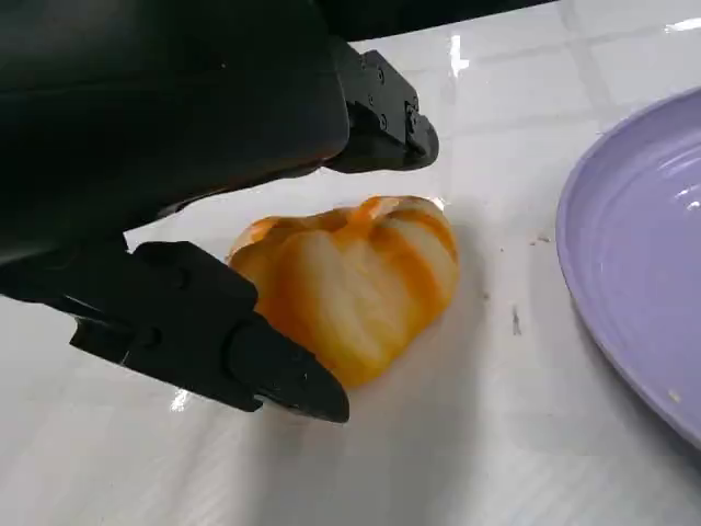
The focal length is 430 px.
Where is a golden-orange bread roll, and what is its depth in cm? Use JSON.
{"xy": [352, 282], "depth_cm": 14.7}
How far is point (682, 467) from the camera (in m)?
0.121
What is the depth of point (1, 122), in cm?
4.8
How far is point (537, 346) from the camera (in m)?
0.157
